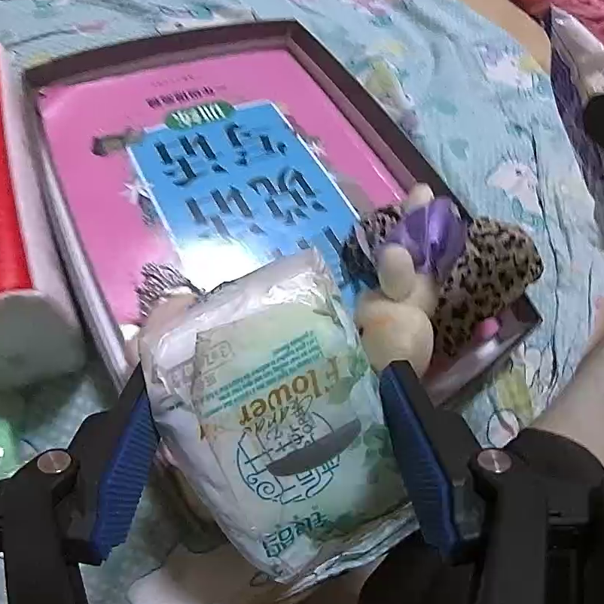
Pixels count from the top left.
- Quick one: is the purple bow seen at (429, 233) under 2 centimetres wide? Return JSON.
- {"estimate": false}
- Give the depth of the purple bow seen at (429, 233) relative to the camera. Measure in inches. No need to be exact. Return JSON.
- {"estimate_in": 8}
